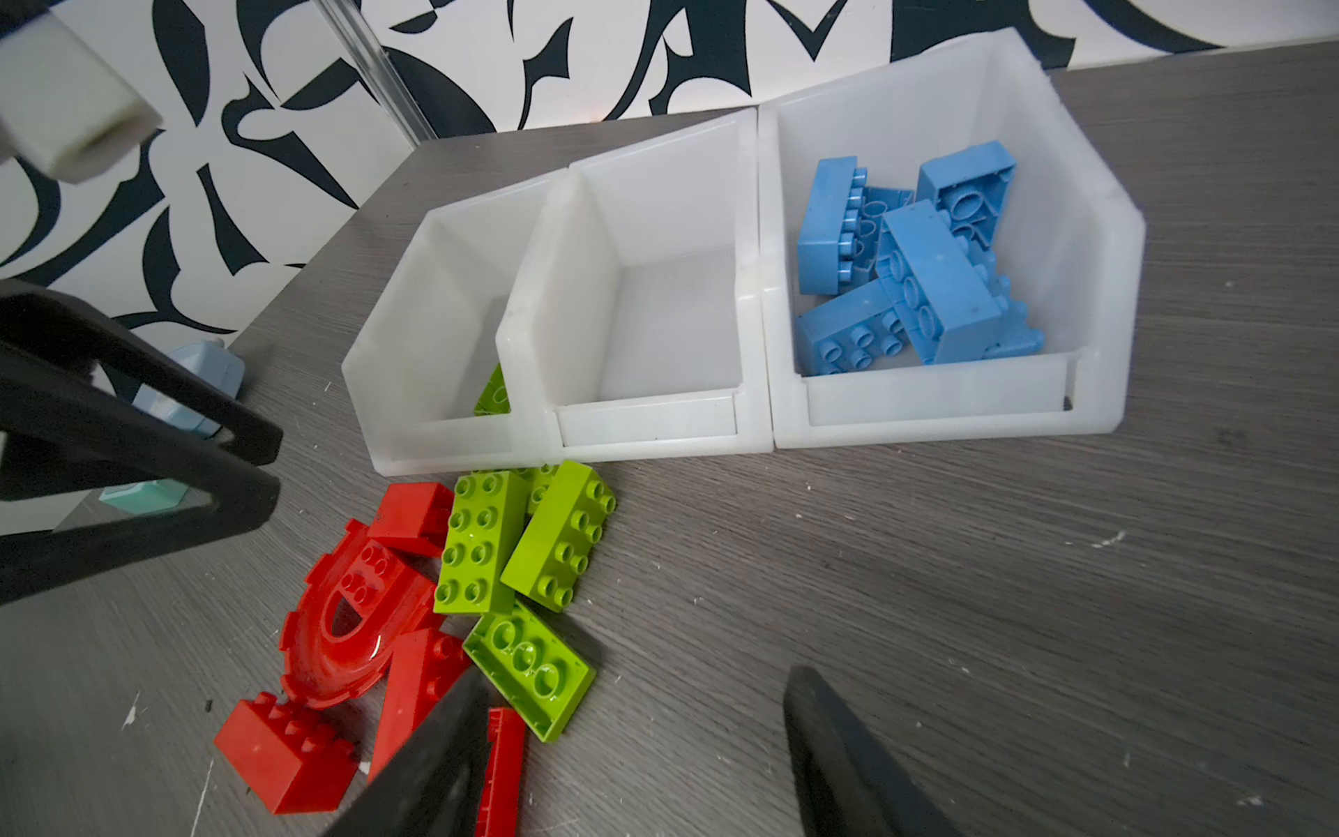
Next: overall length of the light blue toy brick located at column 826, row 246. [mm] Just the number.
70
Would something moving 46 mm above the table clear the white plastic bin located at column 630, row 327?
no
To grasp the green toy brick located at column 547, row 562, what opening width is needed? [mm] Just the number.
34
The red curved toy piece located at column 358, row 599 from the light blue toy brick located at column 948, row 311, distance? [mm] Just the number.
311
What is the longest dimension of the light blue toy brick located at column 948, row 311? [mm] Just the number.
69
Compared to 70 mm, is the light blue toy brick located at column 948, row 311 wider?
no
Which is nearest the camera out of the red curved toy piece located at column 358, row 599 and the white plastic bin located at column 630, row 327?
red curved toy piece
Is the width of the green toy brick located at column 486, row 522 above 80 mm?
no
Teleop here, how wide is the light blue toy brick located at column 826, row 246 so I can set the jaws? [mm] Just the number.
26
